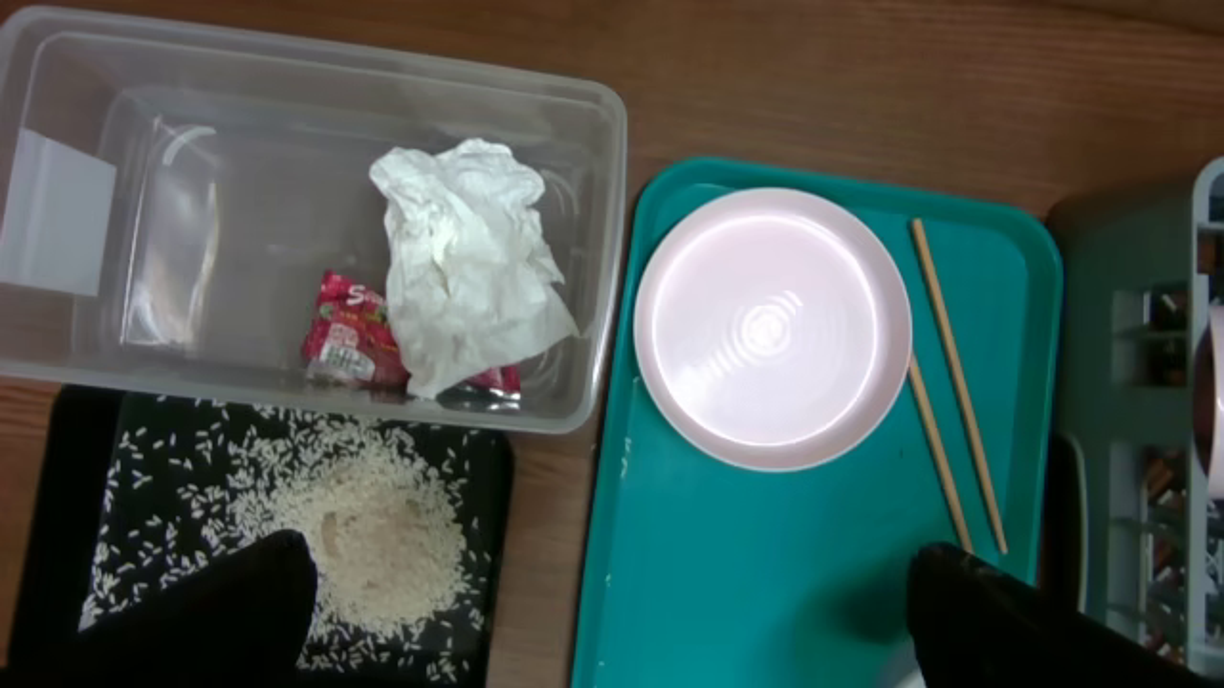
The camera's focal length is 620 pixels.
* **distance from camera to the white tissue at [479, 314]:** 37.5 centimetres
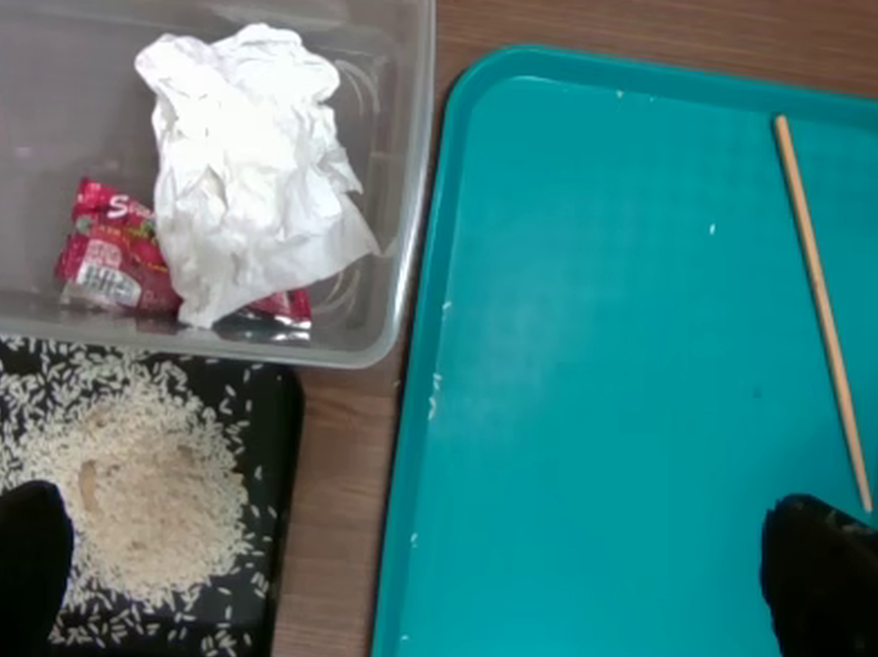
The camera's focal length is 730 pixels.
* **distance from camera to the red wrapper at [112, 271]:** 37.6 centimetres
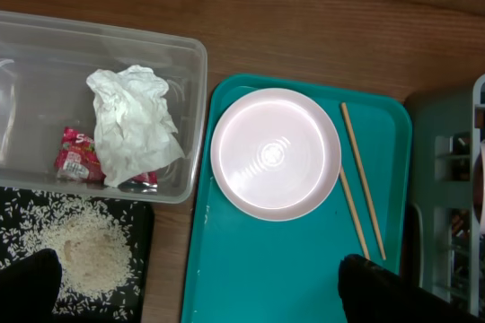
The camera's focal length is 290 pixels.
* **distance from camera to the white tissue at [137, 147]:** 37.5 centimetres
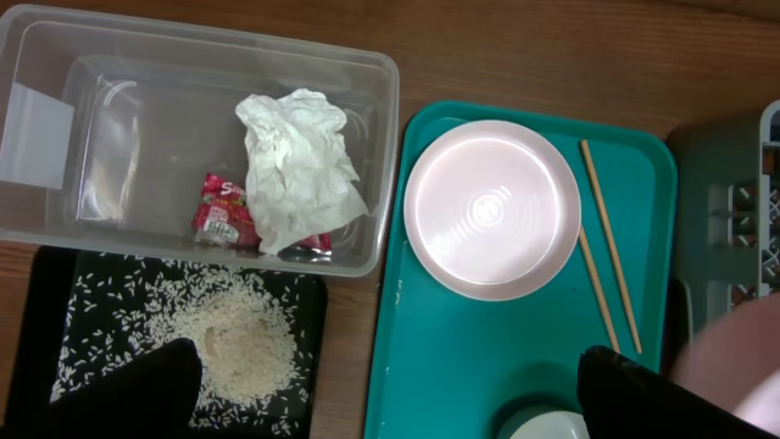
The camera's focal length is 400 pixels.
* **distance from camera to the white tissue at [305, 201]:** 37.6 centimetres
